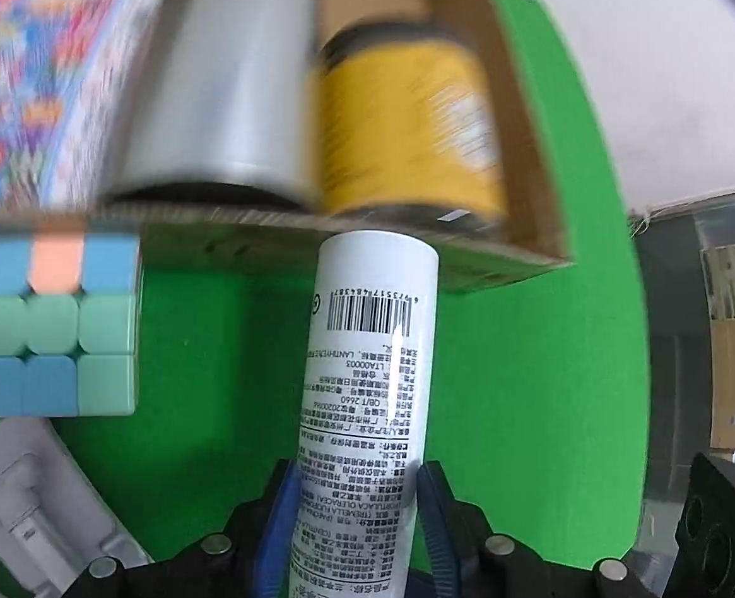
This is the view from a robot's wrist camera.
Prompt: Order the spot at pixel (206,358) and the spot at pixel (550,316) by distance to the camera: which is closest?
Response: the spot at pixel (206,358)

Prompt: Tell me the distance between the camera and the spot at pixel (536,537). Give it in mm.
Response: ~258 millimetres

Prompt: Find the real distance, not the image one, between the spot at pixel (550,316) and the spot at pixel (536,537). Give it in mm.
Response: ~187 millimetres

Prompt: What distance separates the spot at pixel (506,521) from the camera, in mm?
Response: ~241 millimetres

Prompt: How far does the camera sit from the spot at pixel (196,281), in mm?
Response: ~158 millimetres

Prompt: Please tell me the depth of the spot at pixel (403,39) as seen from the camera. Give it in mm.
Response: ~149 millimetres

